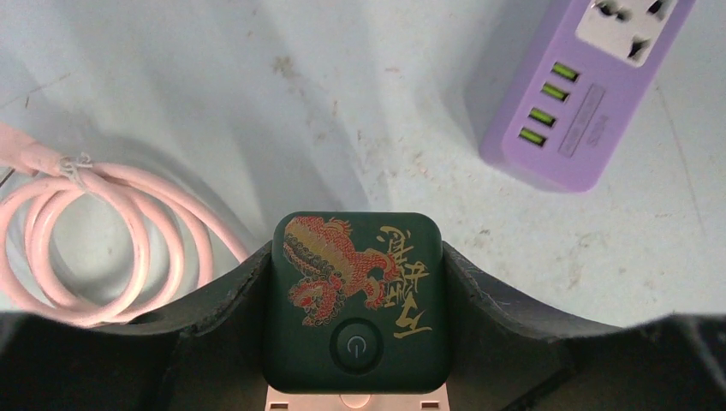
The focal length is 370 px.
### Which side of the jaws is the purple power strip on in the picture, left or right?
right

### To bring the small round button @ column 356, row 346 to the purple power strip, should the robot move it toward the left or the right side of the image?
right

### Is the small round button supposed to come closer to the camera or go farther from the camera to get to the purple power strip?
farther

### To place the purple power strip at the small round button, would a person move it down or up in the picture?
down

